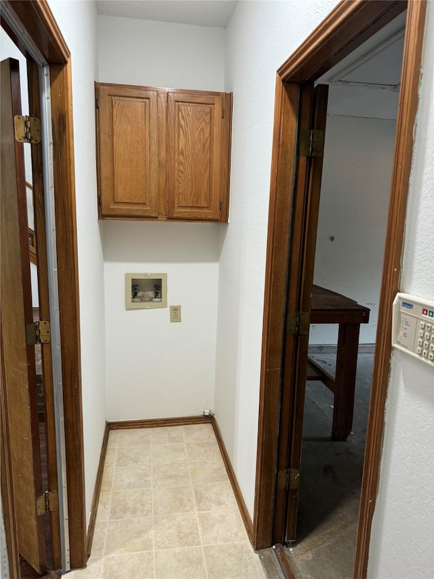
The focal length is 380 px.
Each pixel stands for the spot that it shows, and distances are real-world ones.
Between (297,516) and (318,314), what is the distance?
114cm

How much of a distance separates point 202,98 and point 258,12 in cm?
66

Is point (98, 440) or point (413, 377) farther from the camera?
point (98, 440)

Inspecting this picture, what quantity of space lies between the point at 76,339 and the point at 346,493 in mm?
1770

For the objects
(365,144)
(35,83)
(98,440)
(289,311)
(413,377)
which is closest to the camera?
(413,377)

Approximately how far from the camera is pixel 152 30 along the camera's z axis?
2.46m

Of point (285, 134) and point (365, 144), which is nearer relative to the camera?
point (285, 134)

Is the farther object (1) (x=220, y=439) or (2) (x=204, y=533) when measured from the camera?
(1) (x=220, y=439)

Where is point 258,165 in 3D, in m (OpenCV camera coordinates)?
(0.20, -0.59, 1.83)

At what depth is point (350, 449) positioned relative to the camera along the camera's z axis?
8.77 ft

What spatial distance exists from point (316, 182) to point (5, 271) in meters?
1.29

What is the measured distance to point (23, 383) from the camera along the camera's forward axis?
149 cm

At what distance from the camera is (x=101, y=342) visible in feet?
8.23

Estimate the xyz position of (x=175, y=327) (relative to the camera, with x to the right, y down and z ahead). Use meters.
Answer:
(-0.31, 0.28, 2.86)

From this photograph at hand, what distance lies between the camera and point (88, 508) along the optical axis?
1896 mm

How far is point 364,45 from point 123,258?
2106 mm

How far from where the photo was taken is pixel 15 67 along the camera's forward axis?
1.30 m

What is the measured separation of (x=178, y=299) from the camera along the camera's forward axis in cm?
283

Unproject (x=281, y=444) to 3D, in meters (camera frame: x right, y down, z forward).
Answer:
(0.30, 0.72, 1.78)

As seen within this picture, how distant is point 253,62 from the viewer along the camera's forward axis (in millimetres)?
1896

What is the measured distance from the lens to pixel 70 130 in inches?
57.1

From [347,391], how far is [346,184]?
2736 mm

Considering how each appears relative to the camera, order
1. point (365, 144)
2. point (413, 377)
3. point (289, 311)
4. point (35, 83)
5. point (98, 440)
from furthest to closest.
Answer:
1. point (365, 144)
2. point (98, 440)
3. point (289, 311)
4. point (35, 83)
5. point (413, 377)
